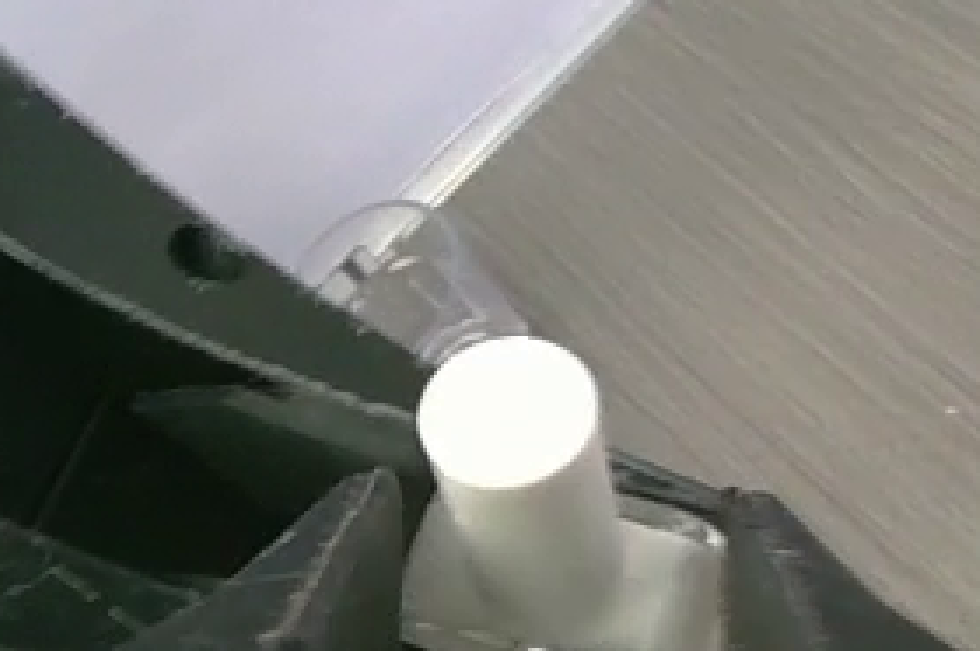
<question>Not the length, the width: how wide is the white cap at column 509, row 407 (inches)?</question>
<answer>0.6 in.</answer>
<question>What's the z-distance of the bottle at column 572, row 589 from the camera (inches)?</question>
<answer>5.3 in.</answer>
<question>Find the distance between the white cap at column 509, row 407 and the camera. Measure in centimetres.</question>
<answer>11.8 cm.</answer>
